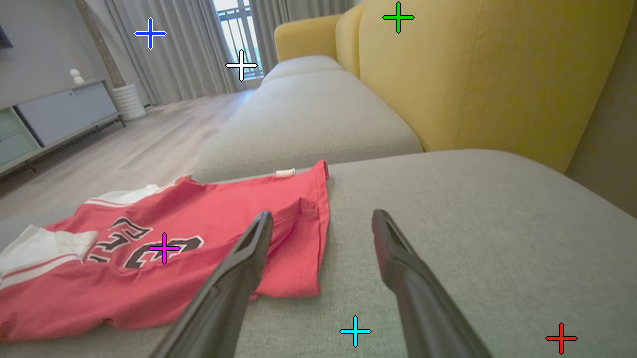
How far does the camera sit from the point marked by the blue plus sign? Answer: Roughly 2.98m from the viewpoint.
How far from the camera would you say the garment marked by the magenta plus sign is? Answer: Maybe 0.25m.
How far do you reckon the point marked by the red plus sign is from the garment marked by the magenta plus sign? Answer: They're about 0.34m apart.
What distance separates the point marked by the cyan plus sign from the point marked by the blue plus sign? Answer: Roughly 4.15m in a straight line.
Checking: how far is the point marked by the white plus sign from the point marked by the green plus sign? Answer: It's about 3.25m.
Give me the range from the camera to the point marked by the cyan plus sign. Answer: Approximately 0.17m.
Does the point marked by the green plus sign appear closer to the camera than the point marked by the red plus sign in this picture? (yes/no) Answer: no
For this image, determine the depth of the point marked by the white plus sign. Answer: Estimated at 3.36m.
